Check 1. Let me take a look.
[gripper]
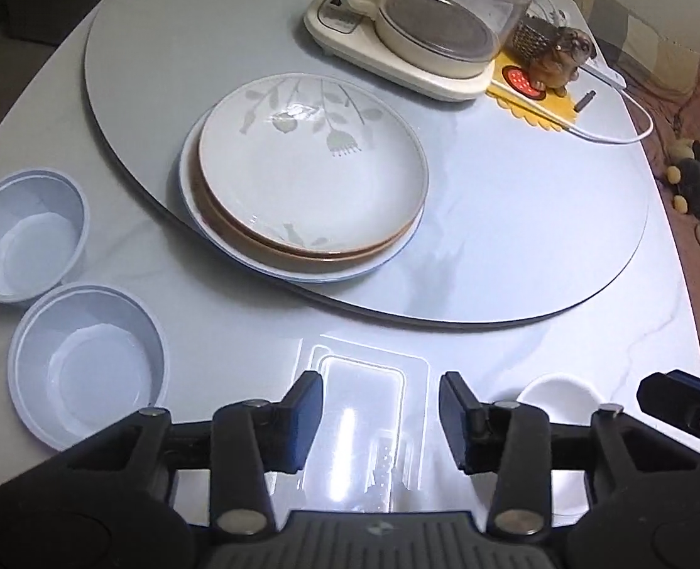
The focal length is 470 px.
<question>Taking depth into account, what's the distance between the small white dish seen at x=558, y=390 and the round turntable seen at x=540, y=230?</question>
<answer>18.0 cm</answer>
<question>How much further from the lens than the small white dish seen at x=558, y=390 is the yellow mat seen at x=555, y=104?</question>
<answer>22.4 cm</answer>
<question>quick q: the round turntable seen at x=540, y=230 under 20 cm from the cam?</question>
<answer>No</answer>
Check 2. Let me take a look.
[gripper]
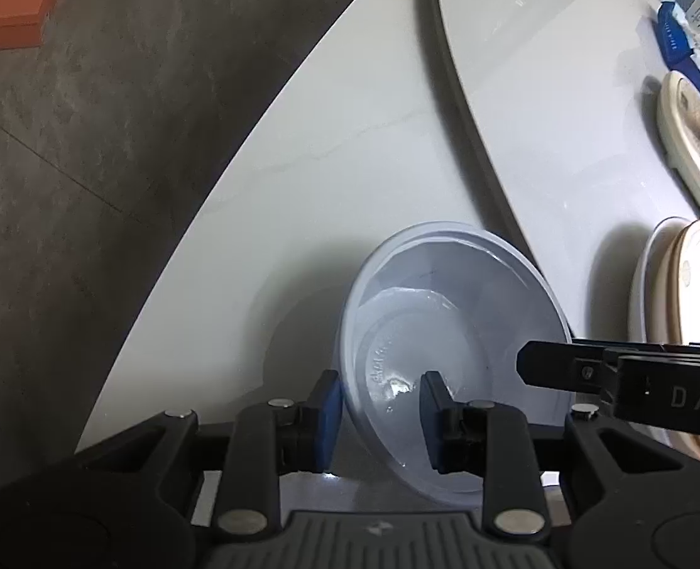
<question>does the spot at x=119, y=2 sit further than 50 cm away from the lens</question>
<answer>Yes</answer>
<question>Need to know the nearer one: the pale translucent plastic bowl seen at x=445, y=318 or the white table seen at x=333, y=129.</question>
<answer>The pale translucent plastic bowl</answer>
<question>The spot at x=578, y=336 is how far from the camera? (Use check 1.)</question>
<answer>43.8 cm</answer>
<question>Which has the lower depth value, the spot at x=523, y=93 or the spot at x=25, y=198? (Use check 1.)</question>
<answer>The spot at x=25, y=198</answer>
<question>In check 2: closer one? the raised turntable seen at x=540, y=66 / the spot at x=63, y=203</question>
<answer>The raised turntable seen at x=540, y=66</answer>
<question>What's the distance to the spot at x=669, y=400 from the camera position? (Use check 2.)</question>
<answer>10.4 cm</answer>
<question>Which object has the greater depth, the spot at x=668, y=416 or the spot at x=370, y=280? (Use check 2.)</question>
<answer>The spot at x=370, y=280</answer>
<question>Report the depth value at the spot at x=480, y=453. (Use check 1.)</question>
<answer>10.5 cm</answer>
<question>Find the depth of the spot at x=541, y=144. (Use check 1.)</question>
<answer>53.1 cm</answer>
